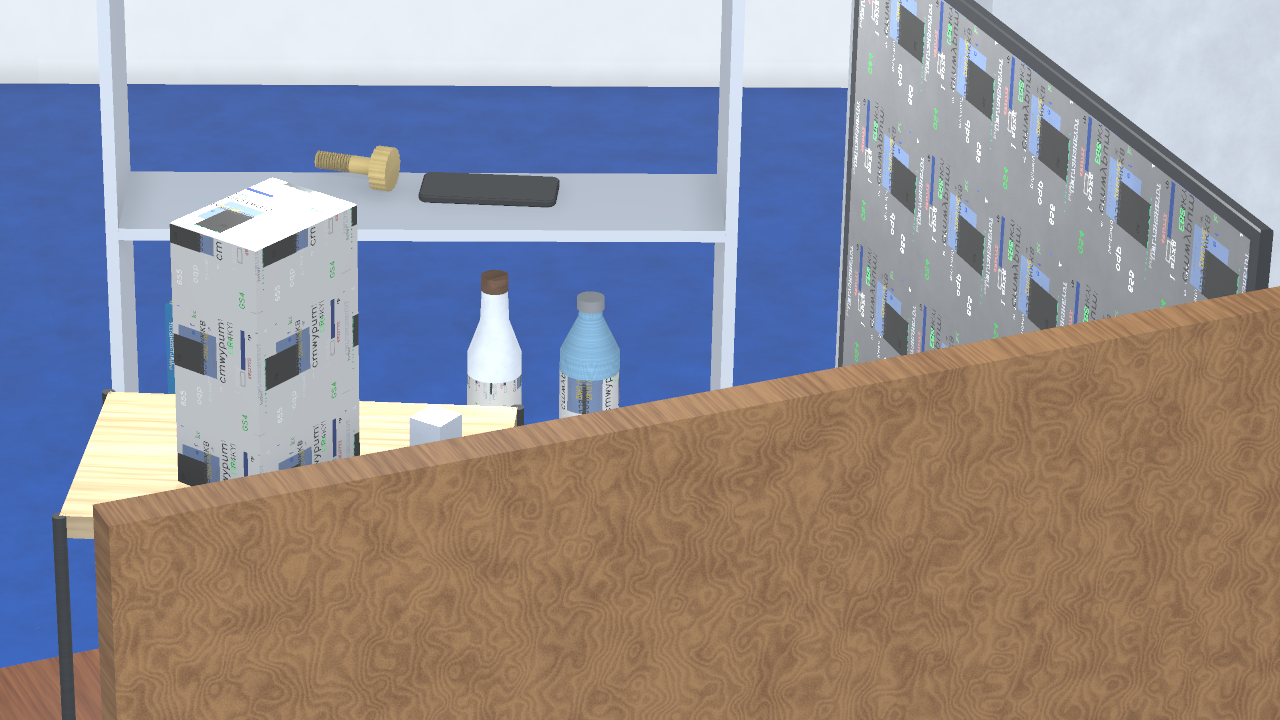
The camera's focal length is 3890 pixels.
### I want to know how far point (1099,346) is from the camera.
1.7m.

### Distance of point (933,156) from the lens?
2.4m.

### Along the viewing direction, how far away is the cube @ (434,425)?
2.3m.

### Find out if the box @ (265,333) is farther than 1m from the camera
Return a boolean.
True

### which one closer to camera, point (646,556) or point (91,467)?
Point (646,556).

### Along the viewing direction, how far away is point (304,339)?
2.2m.

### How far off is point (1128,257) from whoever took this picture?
2.2m.

